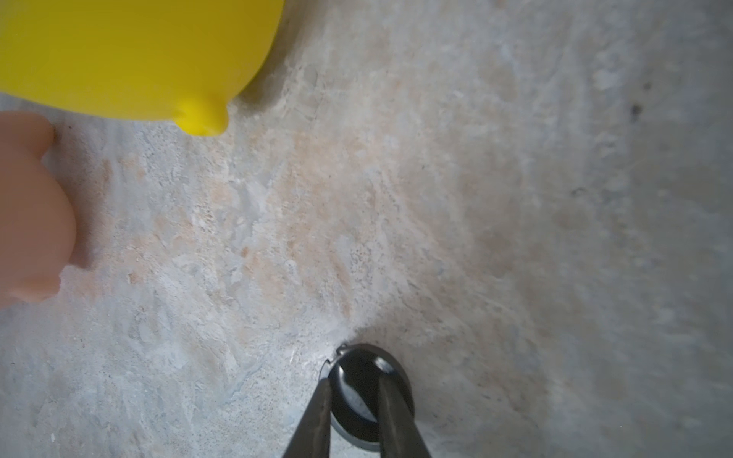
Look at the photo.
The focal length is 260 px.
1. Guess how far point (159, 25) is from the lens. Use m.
0.065m
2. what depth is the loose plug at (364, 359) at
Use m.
0.094m
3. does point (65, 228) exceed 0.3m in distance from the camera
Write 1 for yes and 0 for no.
0
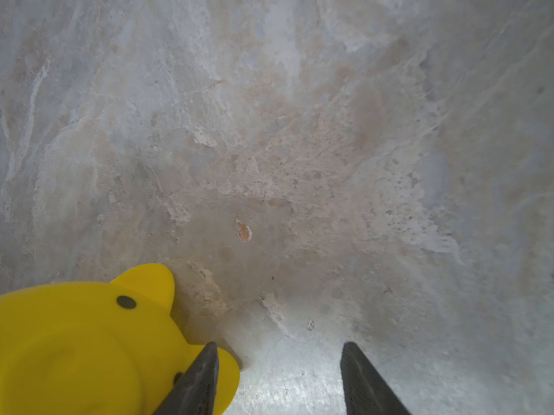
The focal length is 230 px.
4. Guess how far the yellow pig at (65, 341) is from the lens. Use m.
0.083m
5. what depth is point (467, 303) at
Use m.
0.092m
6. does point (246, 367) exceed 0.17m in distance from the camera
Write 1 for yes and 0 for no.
0
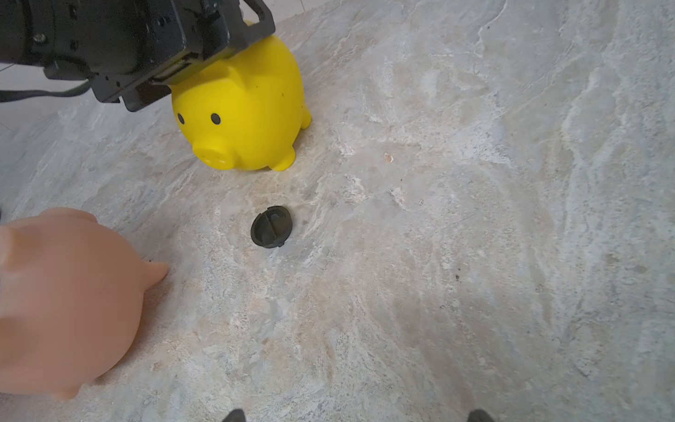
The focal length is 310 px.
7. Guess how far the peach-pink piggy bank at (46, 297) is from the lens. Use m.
0.192m
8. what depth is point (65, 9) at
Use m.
0.186m
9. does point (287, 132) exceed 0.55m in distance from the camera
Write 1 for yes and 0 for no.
0
